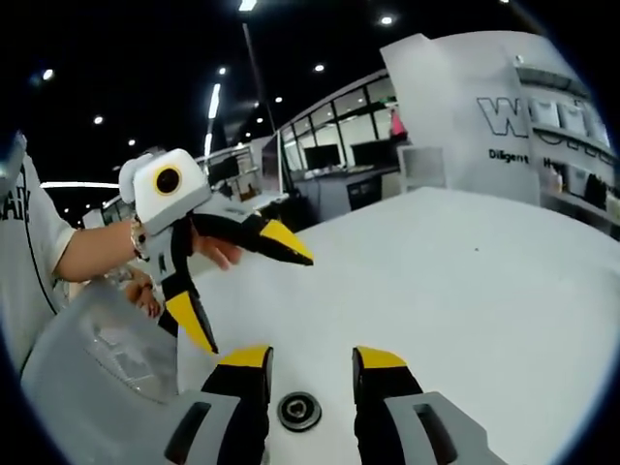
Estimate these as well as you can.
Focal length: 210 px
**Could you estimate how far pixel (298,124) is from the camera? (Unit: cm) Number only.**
430

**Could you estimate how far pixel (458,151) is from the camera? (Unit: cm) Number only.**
161

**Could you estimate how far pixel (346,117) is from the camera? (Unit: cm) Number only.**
326

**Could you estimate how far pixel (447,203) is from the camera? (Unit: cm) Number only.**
65

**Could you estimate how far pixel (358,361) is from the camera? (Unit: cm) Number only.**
9

